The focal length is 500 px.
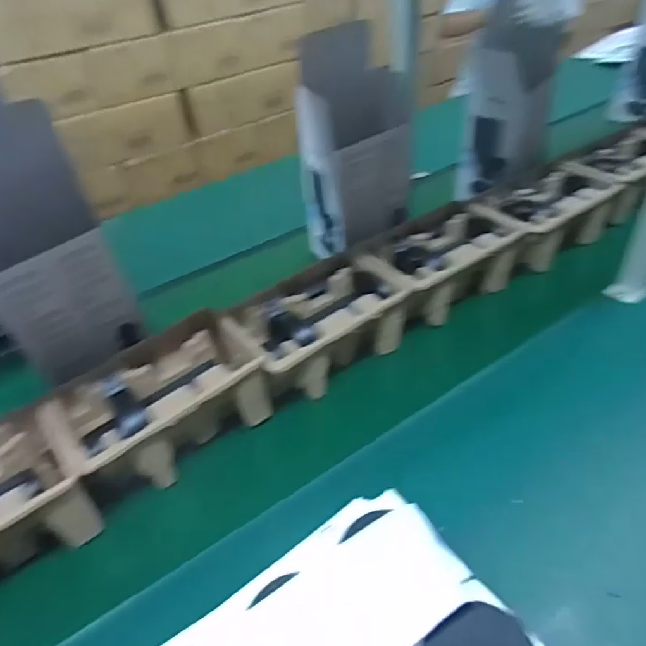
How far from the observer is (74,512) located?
51.8cm

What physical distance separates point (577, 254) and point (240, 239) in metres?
0.667

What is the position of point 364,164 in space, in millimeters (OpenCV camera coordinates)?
(65, -248, 780)

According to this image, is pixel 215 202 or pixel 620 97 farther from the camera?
pixel 620 97

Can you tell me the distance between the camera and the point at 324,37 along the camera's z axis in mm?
791

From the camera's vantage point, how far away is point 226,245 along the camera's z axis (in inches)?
42.34

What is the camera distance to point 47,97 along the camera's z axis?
1.574m

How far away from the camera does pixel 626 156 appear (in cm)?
96.9

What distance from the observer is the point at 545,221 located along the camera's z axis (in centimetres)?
75.9

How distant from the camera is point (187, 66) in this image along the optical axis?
1.754m

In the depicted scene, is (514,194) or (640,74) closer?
(514,194)

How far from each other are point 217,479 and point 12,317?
12.62 inches

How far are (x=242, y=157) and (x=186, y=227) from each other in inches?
40.20

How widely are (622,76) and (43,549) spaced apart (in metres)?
1.589

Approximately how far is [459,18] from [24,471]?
2156mm

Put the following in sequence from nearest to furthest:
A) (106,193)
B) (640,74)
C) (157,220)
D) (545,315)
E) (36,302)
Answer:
(36,302) < (545,315) < (157,220) < (640,74) < (106,193)

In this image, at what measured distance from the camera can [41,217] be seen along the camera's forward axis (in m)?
0.668

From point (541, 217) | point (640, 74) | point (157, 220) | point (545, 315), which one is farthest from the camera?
point (640, 74)

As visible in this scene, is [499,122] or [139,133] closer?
[499,122]

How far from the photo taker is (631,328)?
732 millimetres

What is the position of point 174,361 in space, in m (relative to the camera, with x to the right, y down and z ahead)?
(-0.186, 0.049, 0.629)

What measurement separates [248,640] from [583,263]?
79.7 cm

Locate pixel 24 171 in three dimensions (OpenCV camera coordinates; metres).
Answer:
(-0.381, -0.194, 0.641)
